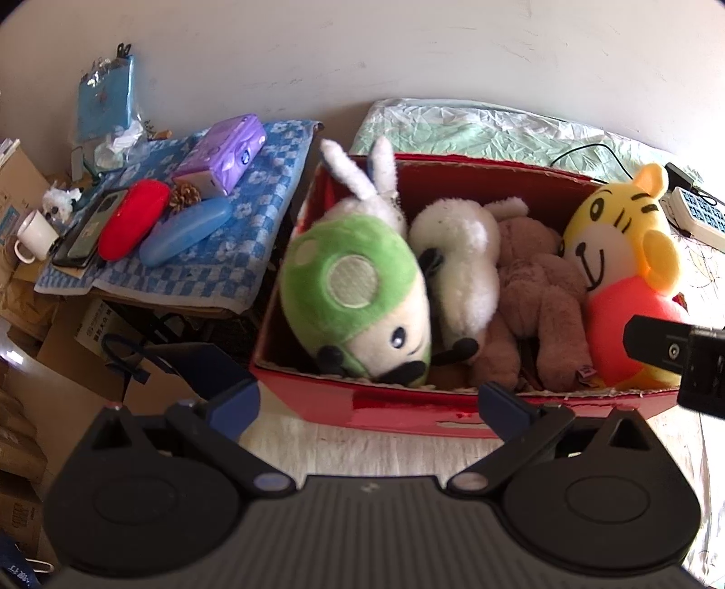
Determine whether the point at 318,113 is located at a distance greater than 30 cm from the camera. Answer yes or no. Yes.
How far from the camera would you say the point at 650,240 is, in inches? 6.2 in.
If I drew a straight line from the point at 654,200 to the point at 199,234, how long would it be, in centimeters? 48.2 cm.
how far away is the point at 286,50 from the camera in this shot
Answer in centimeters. 48.9 cm.
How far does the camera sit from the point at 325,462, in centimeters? 24.7 cm.
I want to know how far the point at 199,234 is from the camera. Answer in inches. 15.5 in.
